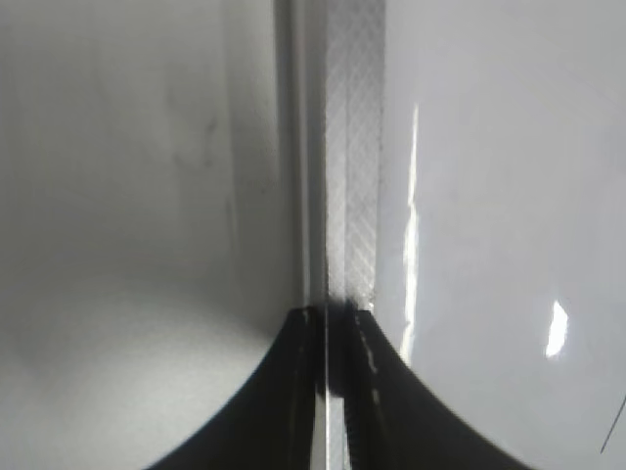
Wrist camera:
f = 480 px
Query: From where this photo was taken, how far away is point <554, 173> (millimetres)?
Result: ~146 millimetres
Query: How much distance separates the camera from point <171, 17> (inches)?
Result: ~3.7 inches
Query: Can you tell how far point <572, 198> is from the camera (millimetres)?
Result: ~152 millimetres
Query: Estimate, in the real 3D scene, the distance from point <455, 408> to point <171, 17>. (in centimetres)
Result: ~14.2 centimetres
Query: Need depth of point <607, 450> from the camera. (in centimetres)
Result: ~20.4 centimetres
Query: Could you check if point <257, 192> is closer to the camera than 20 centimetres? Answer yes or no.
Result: yes
